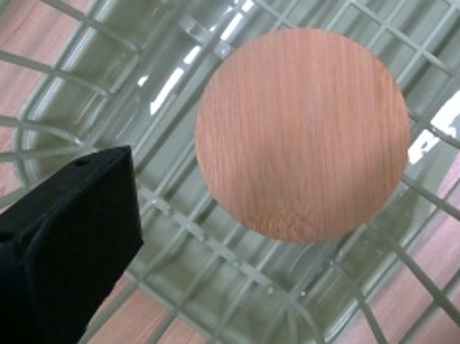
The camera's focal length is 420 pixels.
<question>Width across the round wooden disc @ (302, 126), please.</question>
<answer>Around 6.7 cm.</answer>
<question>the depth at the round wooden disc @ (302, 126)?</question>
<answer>Around 13.3 cm.</answer>
